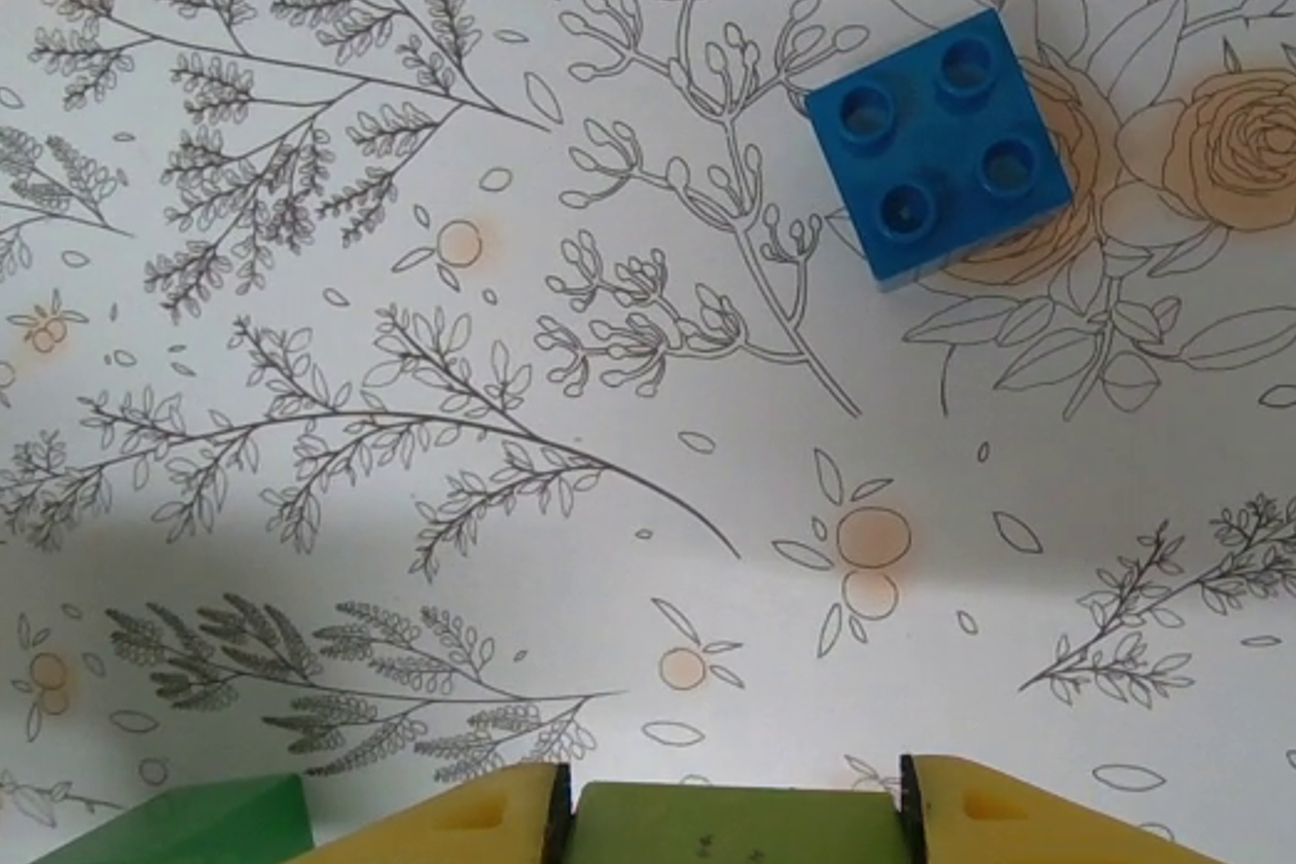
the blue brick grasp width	3.2 cm.
